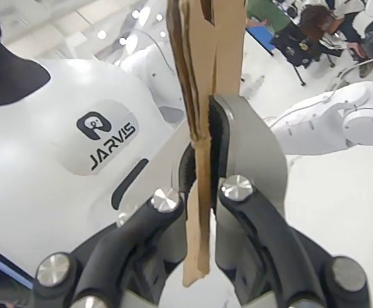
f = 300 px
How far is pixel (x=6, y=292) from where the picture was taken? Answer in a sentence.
It's about 311 mm away.
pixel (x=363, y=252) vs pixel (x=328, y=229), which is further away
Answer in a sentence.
I'd go with pixel (x=328, y=229).
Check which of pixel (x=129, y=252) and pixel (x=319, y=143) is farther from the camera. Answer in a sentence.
It would be pixel (x=319, y=143).
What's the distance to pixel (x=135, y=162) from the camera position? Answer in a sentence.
It's about 340 mm away.
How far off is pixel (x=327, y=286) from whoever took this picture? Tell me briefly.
Somewhere near 71 mm.
